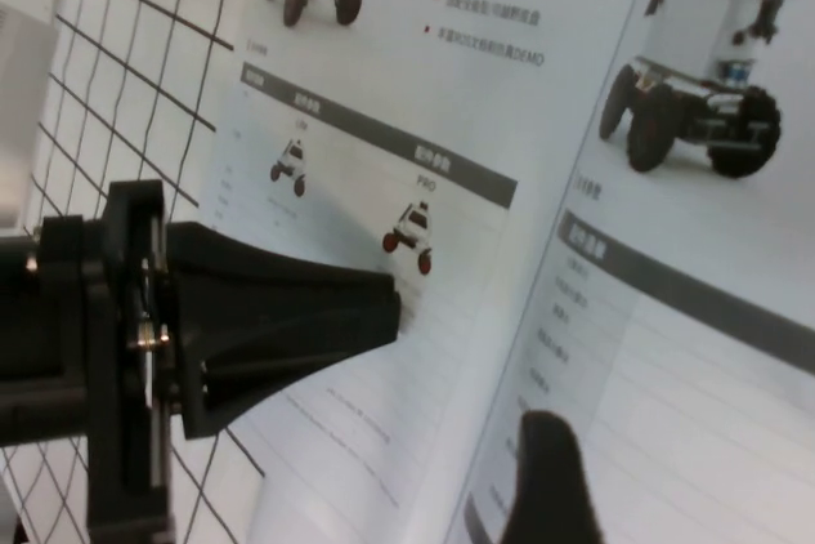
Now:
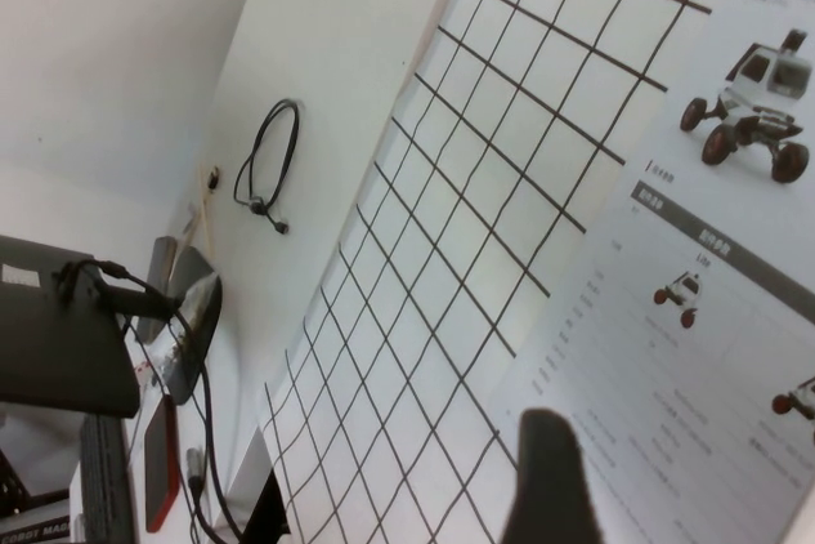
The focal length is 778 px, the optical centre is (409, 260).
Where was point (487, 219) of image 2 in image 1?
[138, 147]
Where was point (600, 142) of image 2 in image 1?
[213, 33]
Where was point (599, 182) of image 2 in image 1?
[218, 75]
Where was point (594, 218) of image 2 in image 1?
[219, 113]
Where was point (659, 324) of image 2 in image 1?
[279, 200]
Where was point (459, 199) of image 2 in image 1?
[111, 134]
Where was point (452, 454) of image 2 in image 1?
hidden
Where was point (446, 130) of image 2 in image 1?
[89, 65]
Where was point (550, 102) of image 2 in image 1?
[168, 6]
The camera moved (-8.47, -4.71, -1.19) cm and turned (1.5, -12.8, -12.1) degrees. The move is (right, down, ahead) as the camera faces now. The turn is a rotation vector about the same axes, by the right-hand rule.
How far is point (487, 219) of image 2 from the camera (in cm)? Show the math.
Match in image 1: (138, 147)
Lens distortion: small
With the camera's turn undone = (138, 147) rotated by (-1.5, 12.8, 12.1) degrees = (347, 139)
Parallax in x = 347 - 487 = -140 px
Pixels from centre = 347 - 409 = -62 px
Depth = (focal length · move right - pixels from centre · move ahead) / parallax = (778 · (-8.47) - (-62) · (-1.19)) / (-140) = (-6589.66 - 73.78) / (-140) = -6663.44 / (-140) = 47.6 cm
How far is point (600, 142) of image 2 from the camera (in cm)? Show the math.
Match in image 1: (213, 33)
Lens distortion: small
With the camera's turn undone = (213, 33) rotated by (-1.5, 12.8, 12.1) degrees = (438, 43)
Parallax in x = 438 - 600 = -162 px
Pixels from centre = 438 - 409 = 29 px
Depth = (focal length · move right - pixels from centre · move ahead) / parallax = (778 · (-8.47) - 29 · (-1.19)) / (-162) = (-6589.66 - (-34.51)) / (-162) = -6555.15 / (-162) = 40.5 cm
